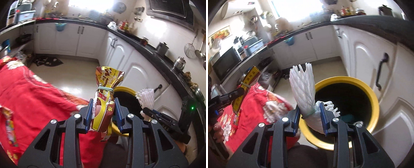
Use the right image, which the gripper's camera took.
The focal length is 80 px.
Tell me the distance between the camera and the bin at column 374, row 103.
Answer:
roughly 0.176 m
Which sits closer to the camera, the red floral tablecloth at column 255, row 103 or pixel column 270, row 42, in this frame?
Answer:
the red floral tablecloth at column 255, row 103
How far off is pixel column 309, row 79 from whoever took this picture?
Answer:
roughly 0.121 m
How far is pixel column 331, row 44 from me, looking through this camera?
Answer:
roughly 1.161 m
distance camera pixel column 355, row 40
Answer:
roughly 0.307 m
